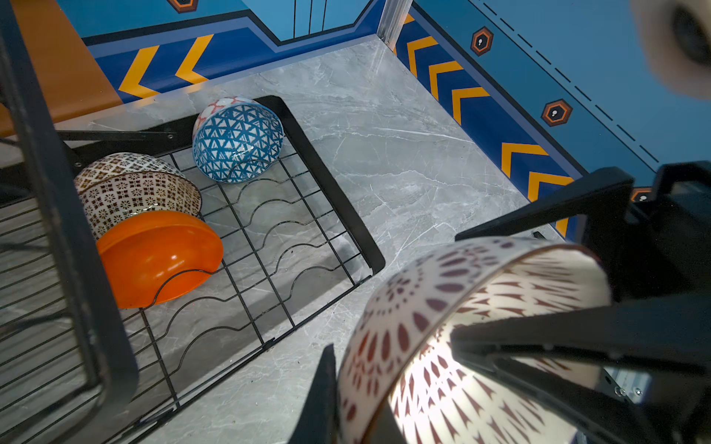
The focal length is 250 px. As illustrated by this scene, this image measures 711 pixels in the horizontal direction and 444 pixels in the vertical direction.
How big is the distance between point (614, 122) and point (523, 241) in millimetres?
539

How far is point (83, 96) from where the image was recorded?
364mm

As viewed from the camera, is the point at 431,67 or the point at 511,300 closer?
the point at 511,300

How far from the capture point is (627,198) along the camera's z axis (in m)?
0.115

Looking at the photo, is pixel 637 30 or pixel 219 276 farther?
pixel 637 30

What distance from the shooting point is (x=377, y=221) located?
0.407m

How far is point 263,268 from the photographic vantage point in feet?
1.075

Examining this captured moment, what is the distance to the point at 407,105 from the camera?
0.536m

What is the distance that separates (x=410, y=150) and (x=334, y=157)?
0.517 feet

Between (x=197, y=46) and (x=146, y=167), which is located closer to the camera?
(x=146, y=167)

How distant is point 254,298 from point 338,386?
0.277 metres

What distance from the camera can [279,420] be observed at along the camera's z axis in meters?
0.278

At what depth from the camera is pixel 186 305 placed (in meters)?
0.298

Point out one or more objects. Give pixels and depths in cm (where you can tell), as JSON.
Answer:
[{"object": "black wire dish rack", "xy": [330, 184]}, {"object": "blue triangle bowl", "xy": [236, 141], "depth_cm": 36.6}, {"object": "orange bowl", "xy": [161, 257], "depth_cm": 26.9}]

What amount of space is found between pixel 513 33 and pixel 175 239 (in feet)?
2.073

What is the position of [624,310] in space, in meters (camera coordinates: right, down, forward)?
(0.083, 0.026, 0.074)

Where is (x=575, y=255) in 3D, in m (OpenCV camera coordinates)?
(0.078, 0.012, 0.084)

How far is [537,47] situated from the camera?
0.444m
